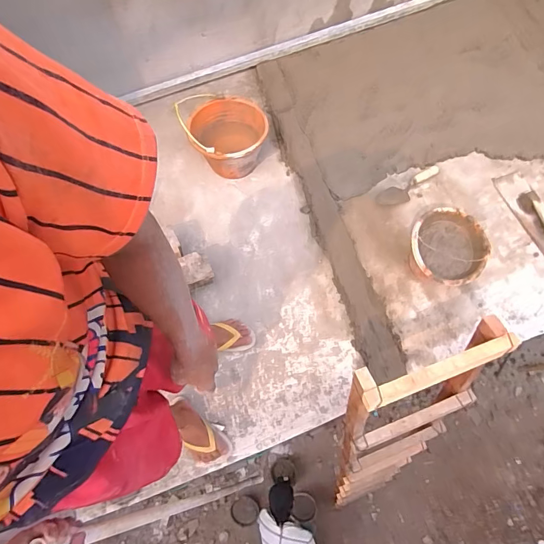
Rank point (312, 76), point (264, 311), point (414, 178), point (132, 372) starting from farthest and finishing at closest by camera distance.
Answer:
point (312, 76) > point (414, 178) > point (264, 311) > point (132, 372)

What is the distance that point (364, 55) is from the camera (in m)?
1.718

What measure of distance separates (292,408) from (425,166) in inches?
41.25

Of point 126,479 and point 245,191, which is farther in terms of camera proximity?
point 245,191

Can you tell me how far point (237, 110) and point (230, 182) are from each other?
0.269 metres

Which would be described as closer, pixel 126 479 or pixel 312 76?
pixel 126 479

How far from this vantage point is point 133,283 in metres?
0.420

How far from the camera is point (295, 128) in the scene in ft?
5.378

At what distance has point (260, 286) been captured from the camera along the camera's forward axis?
142.6 centimetres

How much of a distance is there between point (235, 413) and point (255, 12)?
149.9 centimetres

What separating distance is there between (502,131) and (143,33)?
146.3 centimetres

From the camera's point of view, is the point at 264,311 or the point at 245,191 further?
the point at 245,191

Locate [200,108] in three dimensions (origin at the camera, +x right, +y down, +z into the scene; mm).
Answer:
(-266, -609, 1475)

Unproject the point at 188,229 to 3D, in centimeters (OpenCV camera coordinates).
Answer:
(-31.8, -16.4, 151.1)

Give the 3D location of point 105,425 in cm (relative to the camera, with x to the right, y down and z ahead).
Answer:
(-20.1, 18.6, 47.8)

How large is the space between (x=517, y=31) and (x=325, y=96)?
3.007ft

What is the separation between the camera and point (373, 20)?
177.4 centimetres

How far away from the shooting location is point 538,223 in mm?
1454

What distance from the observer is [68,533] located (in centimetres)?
54.6

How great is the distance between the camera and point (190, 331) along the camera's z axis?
50.7 cm

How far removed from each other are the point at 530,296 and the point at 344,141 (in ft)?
2.878

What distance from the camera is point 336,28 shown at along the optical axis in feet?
5.797

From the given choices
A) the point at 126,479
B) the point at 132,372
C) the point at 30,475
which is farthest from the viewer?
the point at 126,479
